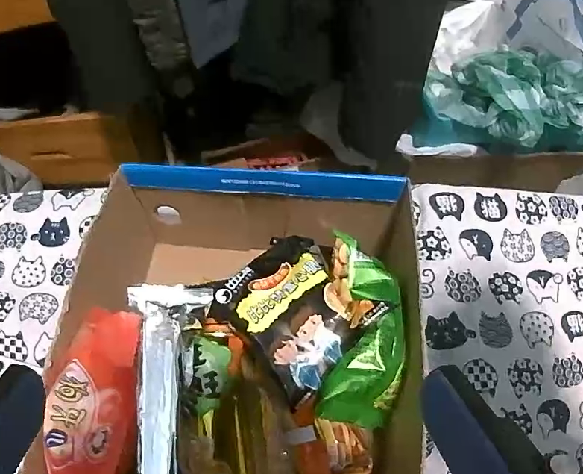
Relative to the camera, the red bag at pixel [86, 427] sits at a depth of 22.8 centimetres.
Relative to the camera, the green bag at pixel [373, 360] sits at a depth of 27.7 centimetres.
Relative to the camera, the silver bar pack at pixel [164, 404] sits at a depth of 21.3 centimetres.
